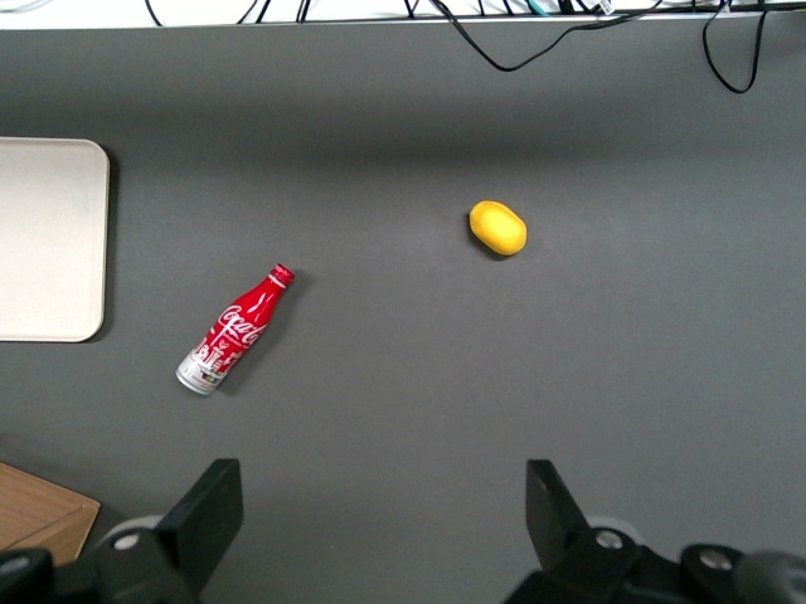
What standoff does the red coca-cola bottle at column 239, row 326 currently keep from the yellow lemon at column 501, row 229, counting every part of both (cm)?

23.2 centimetres

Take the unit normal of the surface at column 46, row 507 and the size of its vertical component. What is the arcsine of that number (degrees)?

0°

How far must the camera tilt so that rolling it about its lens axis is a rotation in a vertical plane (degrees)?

88°

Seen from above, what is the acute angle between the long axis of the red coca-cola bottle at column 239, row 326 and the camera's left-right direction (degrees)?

49°

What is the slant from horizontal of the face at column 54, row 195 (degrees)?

0°

